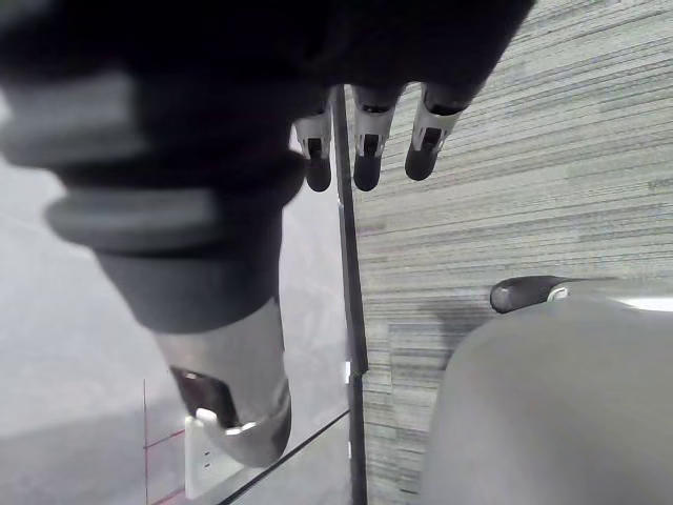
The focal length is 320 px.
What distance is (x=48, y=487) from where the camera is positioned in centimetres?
21.7

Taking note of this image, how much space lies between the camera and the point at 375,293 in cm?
65.6

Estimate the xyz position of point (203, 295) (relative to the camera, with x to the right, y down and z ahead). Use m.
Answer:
(-0.024, 0.006, 0.061)

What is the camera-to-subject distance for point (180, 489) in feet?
0.99

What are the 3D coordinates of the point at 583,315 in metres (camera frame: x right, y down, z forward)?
(0.114, 0.023, 0.141)

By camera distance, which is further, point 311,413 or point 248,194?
point 311,413

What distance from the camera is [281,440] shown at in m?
0.10

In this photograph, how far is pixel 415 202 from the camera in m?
0.64

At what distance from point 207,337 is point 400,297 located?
592 millimetres

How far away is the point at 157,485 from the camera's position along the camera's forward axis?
0.935 ft

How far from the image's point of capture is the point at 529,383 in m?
0.11

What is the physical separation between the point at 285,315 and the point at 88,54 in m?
0.45

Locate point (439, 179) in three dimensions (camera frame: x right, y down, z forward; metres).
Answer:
(0.216, -0.167, 0.621)

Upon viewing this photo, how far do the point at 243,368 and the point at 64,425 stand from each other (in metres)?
0.25

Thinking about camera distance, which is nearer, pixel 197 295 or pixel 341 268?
pixel 197 295

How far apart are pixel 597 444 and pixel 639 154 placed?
1.972ft

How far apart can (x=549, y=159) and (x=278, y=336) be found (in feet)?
2.05

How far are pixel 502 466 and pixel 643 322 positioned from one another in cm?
9.5

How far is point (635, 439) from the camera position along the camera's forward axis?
8.5 centimetres

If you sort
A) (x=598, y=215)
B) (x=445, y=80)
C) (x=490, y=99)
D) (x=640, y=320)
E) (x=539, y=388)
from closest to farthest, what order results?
(x=445, y=80), (x=539, y=388), (x=640, y=320), (x=598, y=215), (x=490, y=99)

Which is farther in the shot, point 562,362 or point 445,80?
point 562,362

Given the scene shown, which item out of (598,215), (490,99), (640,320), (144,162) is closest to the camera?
(144,162)

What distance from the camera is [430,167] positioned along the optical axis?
0.501 ft
